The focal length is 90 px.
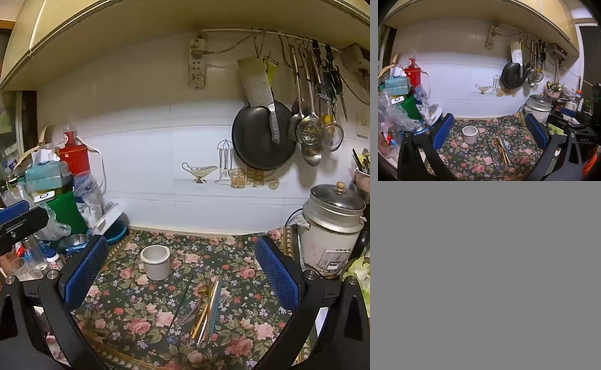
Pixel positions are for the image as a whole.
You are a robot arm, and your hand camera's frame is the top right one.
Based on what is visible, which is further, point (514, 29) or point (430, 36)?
point (514, 29)

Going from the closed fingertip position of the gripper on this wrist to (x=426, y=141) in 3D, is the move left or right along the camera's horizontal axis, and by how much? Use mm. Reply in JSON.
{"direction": "left", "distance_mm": 58}

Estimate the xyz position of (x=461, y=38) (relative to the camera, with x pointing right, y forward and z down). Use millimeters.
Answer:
(-204, 520, -374)

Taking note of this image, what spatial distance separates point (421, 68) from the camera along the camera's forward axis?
48.6 cm

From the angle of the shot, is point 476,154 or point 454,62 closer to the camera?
point 476,154

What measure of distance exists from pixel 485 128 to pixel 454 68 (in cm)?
51.2

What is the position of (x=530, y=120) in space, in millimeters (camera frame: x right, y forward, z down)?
(51, 93, 38)

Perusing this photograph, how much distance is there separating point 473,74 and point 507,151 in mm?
571

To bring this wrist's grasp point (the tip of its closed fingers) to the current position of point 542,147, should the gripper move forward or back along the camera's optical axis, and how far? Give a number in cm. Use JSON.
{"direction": "back", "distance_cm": 7.3}

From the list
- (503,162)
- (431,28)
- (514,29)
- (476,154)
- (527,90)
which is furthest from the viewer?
(527,90)

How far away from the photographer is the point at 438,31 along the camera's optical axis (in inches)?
17.61

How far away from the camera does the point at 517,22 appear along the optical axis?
17.49 inches

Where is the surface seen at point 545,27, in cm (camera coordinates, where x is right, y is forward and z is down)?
(39.0, 38.3, -43.9)

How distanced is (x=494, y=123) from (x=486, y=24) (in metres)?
0.826

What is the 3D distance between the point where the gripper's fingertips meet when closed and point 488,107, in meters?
0.596

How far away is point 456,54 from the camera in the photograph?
545 millimetres

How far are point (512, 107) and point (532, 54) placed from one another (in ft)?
1.699

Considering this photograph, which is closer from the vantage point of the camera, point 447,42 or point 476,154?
point 476,154

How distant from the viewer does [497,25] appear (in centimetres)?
51.3

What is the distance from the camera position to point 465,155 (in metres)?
0.348

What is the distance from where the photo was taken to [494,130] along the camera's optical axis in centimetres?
61.0

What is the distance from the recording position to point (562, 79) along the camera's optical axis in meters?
0.885

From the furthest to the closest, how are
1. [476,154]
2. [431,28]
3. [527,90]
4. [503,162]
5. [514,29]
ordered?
[527,90] → [514,29] → [431,28] → [476,154] → [503,162]

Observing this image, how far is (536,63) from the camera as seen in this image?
0.625 m

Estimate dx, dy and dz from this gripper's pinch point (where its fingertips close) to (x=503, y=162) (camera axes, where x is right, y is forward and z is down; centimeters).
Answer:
(7.4, 20.0, 35.6)

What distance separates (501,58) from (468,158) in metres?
0.712

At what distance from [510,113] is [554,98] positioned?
1.604 feet
